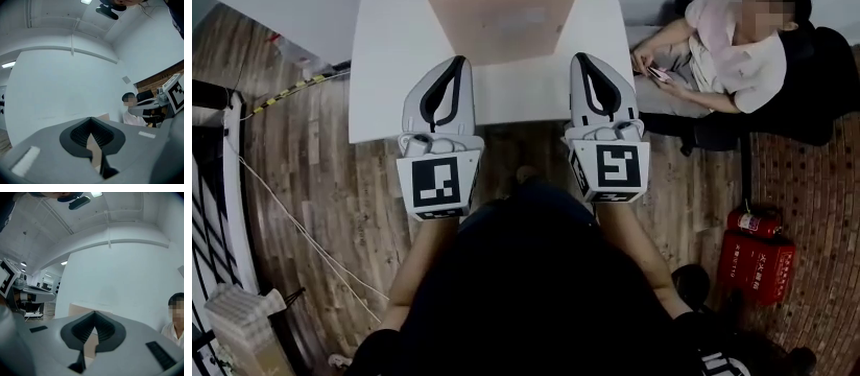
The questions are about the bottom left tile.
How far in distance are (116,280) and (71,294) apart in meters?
0.75

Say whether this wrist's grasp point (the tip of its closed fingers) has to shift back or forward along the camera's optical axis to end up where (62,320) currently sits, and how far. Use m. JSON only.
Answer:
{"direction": "back", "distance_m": 0.042}

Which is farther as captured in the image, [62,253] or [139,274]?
[62,253]

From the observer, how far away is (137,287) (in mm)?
525

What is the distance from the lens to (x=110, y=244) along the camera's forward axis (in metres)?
0.85

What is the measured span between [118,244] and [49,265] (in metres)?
2.82

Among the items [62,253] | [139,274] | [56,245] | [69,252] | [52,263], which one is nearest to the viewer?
[139,274]

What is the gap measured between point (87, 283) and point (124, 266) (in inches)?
23.43

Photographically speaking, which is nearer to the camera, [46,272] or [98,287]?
[98,287]

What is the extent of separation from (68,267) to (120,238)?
1.24m

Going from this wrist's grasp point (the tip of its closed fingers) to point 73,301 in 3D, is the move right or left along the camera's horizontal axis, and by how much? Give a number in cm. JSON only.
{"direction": "left", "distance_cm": 29.7}

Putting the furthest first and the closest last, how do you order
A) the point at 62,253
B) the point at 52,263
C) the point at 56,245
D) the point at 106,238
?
the point at 56,245
the point at 52,263
the point at 62,253
the point at 106,238

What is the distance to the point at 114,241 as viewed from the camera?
81.1 centimetres

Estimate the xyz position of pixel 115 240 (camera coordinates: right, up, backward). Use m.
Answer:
(0.422, 0.818, -0.802)

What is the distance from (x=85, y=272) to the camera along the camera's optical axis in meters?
0.91

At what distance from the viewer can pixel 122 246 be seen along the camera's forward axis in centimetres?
75.4

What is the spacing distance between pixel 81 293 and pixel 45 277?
519.2 centimetres

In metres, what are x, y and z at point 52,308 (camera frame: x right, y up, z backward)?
(-2.759, -1.670, -3.164)

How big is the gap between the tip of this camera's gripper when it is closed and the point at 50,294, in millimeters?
142

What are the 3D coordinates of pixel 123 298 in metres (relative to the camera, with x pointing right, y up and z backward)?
(0.371, -0.176, -0.561)

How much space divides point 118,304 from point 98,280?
415mm

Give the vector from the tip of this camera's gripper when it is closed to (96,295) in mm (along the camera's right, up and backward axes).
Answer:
(59, -99, -607)

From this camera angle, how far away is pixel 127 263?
2.135ft

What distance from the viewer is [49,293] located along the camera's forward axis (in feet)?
0.48

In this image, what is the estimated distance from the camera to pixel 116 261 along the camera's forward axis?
28.60 inches

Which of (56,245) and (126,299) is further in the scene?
(56,245)

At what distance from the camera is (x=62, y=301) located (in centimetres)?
95.9
